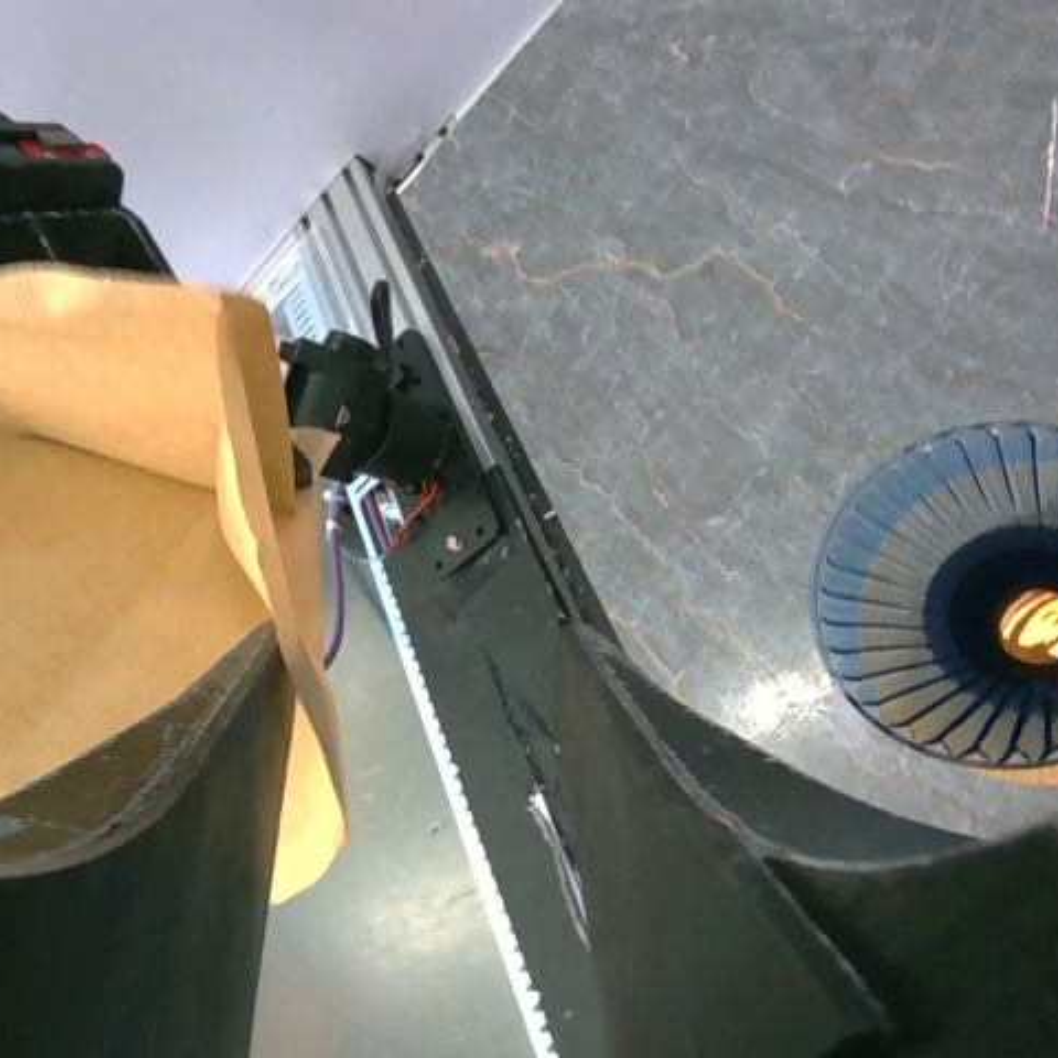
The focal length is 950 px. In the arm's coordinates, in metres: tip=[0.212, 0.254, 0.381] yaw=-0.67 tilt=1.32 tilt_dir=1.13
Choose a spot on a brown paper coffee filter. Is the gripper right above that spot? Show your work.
Brown paper coffee filter: pixel (31, 516)
Where the gripper would land: (985, 784)
Gap right in the picture ≈ -0.051 m
Gap up in the picture ≈ 0.022 m
Picture right, in the arm's axes = (cos(yaw), sin(yaw)) = (cos(-0.67), sin(-0.67)) = (0.784, -0.621)
Picture up, in the arm's axes = (-sin(yaw), cos(yaw)) = (0.621, 0.784)
Move = gap right × picture right + gap up × picture up = -0.051 × (0.784, -0.621) + 0.022 × (0.621, 0.784) = (-0.026, 0.049) m
Goal = tip + move = (0.212, 0.254) + (-0.026, 0.049) = (0.186, 0.303) m
Distance to move = √((-0.026)² + 0.049²) = 0.055 m
Lined up (within 0.02 m)? 0.055 ≥ 0.02, so no
